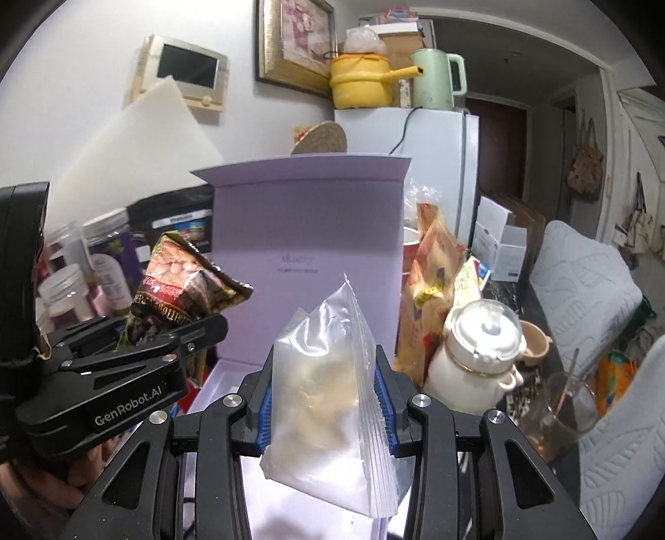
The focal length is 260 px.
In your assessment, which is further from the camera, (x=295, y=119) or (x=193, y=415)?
(x=295, y=119)

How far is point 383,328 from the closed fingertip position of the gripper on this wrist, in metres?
0.151

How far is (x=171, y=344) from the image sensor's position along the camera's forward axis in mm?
105

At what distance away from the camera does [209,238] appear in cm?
28.8

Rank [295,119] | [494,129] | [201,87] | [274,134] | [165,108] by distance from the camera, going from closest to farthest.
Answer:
[165,108], [201,87], [274,134], [295,119], [494,129]

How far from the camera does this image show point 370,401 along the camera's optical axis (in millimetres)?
83

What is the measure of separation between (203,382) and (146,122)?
435 millimetres

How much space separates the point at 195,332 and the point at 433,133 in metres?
0.860

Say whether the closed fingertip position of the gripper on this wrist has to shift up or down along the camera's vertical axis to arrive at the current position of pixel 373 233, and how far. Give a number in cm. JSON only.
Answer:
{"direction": "up", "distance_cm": 8.8}

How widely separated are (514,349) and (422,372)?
11.2 cm

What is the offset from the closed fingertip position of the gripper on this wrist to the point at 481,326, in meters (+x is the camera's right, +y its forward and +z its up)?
(0.143, 0.076, -0.004)

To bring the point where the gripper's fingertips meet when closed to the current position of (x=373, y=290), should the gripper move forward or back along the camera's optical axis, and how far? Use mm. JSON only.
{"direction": "forward", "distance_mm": 135}

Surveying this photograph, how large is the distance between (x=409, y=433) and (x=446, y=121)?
0.883 meters

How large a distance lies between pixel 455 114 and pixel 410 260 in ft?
2.179

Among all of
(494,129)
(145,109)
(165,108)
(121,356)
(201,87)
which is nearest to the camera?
(121,356)

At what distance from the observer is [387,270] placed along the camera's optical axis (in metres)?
0.259

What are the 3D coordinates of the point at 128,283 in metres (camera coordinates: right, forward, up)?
(-0.210, 0.211, 0.000)

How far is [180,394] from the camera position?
91 millimetres

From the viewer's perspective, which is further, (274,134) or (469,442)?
(274,134)

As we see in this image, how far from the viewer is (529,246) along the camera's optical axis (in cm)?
63.6

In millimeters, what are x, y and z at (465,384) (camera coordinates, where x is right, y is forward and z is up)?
(132, 205, -96)

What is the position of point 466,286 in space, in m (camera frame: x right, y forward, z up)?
(0.274, 0.454, -0.006)

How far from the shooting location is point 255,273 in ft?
0.927

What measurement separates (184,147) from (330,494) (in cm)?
53.7

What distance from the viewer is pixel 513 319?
0.668ft

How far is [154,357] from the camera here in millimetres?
99

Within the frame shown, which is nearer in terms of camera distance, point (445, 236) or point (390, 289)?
point (445, 236)
